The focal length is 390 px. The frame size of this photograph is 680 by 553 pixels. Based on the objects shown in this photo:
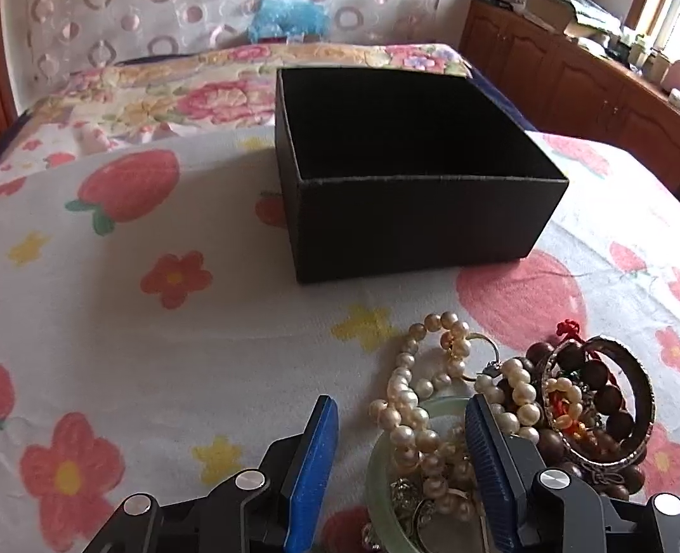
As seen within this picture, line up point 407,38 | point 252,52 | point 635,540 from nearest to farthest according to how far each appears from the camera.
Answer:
point 635,540 < point 252,52 < point 407,38

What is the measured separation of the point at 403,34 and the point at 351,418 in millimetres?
2174

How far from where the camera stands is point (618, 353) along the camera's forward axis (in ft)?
0.444

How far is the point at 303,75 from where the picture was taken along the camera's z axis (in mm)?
216

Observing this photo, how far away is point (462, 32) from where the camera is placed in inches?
72.96

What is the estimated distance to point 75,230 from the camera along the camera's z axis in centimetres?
19.5

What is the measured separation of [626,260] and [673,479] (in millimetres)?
153

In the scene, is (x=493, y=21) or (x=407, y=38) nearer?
(x=493, y=21)

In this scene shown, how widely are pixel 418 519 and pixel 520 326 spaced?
10.6 cm

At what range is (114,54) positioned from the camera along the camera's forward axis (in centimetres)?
147.9

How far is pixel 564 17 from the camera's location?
1.177 m

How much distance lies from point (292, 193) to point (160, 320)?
0.262 ft

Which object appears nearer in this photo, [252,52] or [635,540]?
[635,540]

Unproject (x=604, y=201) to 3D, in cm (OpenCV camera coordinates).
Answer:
(21.0, -6.6, 26.0)

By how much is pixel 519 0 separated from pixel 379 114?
1.954 metres

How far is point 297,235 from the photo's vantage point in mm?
156

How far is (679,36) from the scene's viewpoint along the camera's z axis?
105.3cm

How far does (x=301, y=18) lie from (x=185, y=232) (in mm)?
1883

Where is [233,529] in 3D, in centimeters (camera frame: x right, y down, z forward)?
(-2.3, 4.8, 6.3)

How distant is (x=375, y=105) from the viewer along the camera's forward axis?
0.781 feet

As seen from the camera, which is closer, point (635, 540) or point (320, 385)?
point (635, 540)

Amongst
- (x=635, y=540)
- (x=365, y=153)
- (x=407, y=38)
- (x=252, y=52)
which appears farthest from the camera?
(x=407, y=38)

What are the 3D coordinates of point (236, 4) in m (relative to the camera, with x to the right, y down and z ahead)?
(-0.560, -1.319, 1.524)
